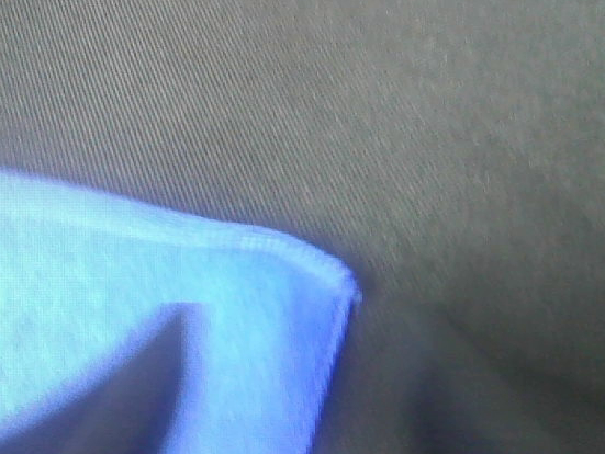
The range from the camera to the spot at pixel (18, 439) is 7.0 cm.
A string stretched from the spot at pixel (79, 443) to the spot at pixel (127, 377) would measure 2.1 cm.
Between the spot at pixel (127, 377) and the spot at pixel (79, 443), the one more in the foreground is the spot at pixel (79, 443).
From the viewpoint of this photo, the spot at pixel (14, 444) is 6.8 cm away.
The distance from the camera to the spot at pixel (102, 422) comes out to 8.2 cm.
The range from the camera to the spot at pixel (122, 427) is 8.9 cm.
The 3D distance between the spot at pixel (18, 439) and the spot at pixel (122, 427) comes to 2.1 cm.
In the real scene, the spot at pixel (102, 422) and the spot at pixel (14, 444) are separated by 1.5 cm, point to point.
